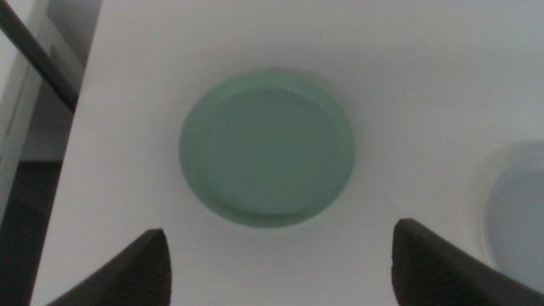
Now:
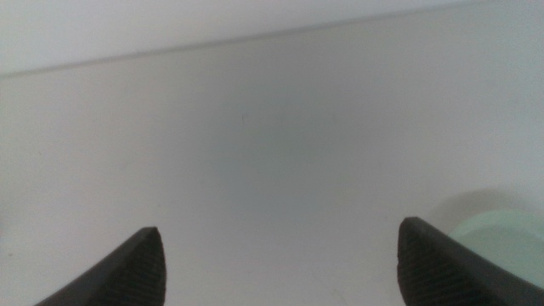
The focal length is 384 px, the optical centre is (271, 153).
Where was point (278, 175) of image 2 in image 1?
[345, 77]
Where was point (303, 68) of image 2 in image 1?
out of view
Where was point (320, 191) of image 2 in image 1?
[385, 99]
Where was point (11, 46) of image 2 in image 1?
out of view
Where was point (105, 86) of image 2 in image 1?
out of view
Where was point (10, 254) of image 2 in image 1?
[89, 98]
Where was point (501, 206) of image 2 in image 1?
out of view
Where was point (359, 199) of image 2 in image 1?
[424, 112]
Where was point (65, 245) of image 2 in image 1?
[137, 100]
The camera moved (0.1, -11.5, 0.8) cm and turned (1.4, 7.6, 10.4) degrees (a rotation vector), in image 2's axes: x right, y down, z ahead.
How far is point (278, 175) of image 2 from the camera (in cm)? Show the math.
In image 1: (345, 77)
Lens distortion: small
Without the rotation = (345, 77) rotated by (-1.4, -7.6, -10.4) degrees = (280, 80)
Parallax in y = 80 − 175 = -95 px
Pixels from centre = 80 − 153 = -73 px
Depth = (focal length × move down − pixels from centre × move ahead) / parallax = (384 × (-11.5) − (-73) × 0.8) / (-95) = (-4416 − (-58.4)) / (-95) = -4357.6 / (-95) = 45.9 cm
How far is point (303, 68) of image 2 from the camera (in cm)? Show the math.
In image 1: out of view, so can't triangulate
Depth by eye ≈ 53.9 cm
